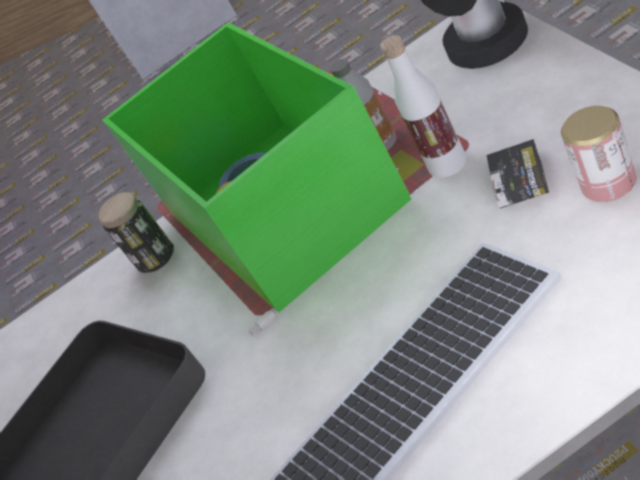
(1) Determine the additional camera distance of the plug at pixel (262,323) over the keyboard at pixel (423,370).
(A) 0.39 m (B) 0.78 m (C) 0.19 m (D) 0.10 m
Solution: C
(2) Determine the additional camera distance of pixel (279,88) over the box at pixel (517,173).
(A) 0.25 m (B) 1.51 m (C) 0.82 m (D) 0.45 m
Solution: A
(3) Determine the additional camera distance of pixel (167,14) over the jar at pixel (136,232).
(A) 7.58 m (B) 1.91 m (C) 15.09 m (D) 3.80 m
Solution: B
